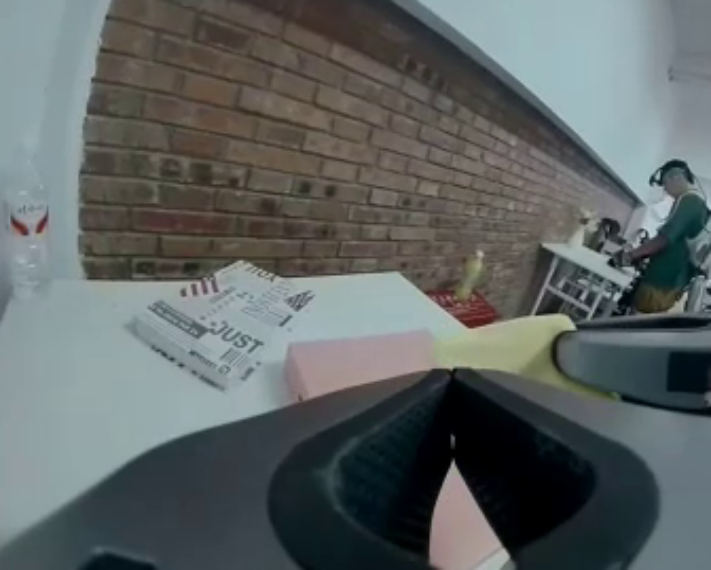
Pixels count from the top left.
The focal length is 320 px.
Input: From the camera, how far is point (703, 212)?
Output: Approximately 1161 mm.
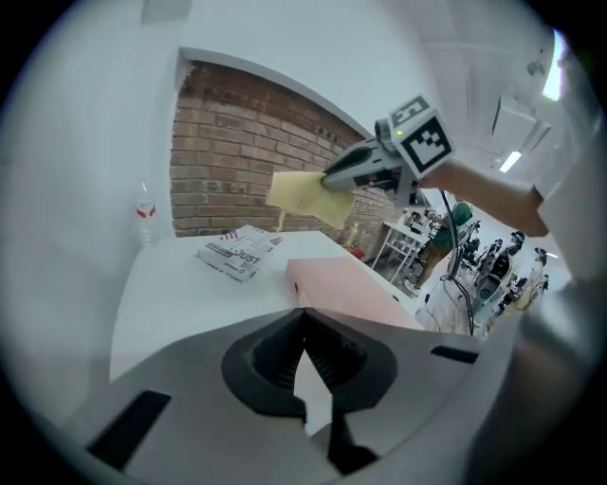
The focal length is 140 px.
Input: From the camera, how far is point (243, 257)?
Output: Approximately 381 mm.
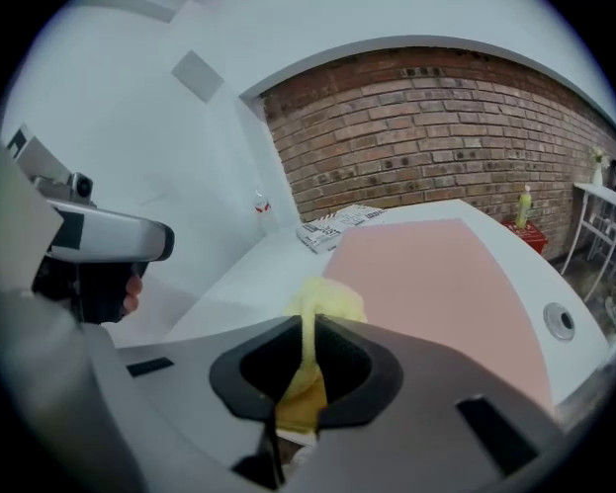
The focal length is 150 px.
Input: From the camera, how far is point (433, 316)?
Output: Approximately 110 mm.
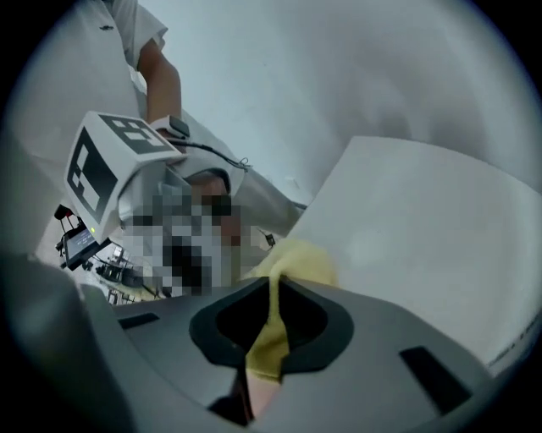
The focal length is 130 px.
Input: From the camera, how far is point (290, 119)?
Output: Approximately 516 mm.
